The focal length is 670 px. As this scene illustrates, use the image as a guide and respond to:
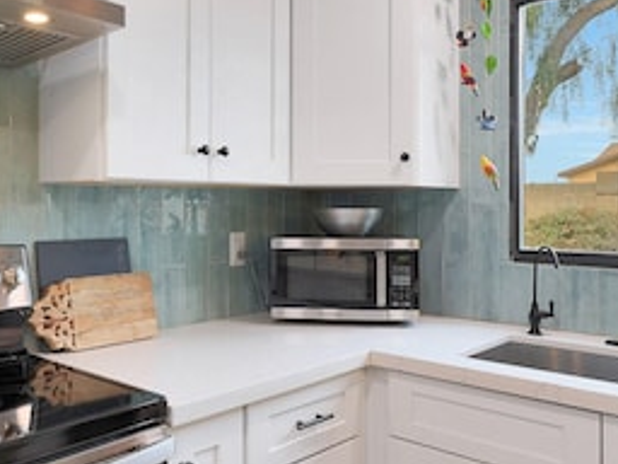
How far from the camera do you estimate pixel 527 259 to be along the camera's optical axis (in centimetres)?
233

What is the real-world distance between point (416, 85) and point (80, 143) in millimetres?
1111

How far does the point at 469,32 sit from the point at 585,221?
77 centimetres

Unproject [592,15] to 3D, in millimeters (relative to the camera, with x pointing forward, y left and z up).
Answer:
(2239, -909, 707)

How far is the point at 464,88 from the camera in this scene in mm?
2456

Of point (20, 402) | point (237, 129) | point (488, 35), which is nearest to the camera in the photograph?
point (20, 402)

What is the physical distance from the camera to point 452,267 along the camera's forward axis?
2.50 meters

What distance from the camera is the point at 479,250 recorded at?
95.7 inches

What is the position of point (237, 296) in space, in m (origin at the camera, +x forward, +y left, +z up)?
(2.39, 0.27, -0.23)

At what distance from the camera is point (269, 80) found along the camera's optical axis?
81.9 inches

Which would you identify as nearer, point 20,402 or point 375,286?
point 20,402

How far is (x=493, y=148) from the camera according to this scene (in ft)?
7.88

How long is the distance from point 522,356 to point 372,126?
0.85 m

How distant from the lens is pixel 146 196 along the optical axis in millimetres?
2067

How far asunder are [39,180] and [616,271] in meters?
1.74

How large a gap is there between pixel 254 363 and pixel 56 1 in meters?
0.96

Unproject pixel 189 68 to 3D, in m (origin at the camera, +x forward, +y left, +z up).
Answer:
(1.81, 0.34, 0.45)

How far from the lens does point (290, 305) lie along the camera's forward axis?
2255 millimetres

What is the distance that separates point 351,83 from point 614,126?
33.3 inches

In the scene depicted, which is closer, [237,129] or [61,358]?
[61,358]

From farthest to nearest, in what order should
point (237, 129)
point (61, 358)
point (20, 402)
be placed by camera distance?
point (237, 129)
point (61, 358)
point (20, 402)

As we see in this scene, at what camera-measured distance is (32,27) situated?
139cm
